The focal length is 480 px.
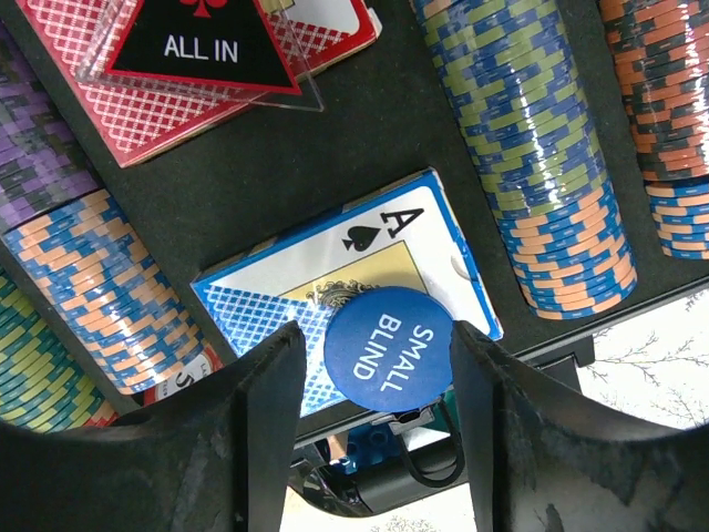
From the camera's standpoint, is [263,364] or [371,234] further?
[371,234]

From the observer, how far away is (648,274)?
0.167m

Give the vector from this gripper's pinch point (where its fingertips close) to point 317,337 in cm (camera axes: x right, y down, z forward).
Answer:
(-2.0, 0.5, 2.2)

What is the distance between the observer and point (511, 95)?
13.5 centimetres

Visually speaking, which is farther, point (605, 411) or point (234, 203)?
point (234, 203)

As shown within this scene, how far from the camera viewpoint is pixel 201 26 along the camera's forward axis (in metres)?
0.134

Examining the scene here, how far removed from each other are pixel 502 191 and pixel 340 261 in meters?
0.057

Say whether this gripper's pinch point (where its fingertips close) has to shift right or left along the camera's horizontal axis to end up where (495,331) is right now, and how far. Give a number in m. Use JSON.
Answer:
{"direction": "right", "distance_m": 0.043}

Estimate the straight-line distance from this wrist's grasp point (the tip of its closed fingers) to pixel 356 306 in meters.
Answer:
0.015

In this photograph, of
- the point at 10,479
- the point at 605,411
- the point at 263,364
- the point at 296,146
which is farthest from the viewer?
the point at 296,146

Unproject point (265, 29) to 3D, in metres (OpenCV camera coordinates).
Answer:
(-0.024, -0.065, 0.133)

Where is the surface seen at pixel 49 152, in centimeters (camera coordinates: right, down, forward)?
(-9.5, -3.6, 15.4)

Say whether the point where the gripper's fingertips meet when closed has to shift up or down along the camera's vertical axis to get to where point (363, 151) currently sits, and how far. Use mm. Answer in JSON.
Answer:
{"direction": "up", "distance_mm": 57}

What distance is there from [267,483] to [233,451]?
0.087 ft

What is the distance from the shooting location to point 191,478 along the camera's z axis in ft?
0.205

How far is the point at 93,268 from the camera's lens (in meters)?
0.160

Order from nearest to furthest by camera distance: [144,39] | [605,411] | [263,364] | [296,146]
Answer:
1. [605,411]
2. [263,364]
3. [144,39]
4. [296,146]

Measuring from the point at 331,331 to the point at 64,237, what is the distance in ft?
0.295

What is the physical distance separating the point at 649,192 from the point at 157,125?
162 mm

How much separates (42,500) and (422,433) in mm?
203

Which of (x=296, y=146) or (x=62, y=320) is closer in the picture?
(x=296, y=146)

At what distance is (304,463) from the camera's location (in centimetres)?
21.0

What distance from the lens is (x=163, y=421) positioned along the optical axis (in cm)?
7.3

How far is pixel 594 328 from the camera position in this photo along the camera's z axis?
175mm

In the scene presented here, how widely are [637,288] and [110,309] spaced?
0.185 m

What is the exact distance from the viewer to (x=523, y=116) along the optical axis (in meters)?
0.136

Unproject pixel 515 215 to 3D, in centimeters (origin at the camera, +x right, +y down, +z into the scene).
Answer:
(5.2, -1.6, 15.2)
